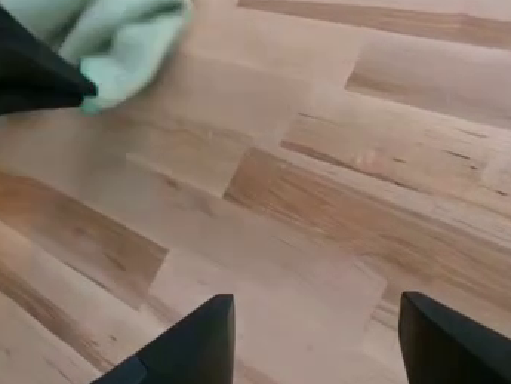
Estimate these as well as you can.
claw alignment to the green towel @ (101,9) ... Left by 5.2 inches, up by 3.3 inches.
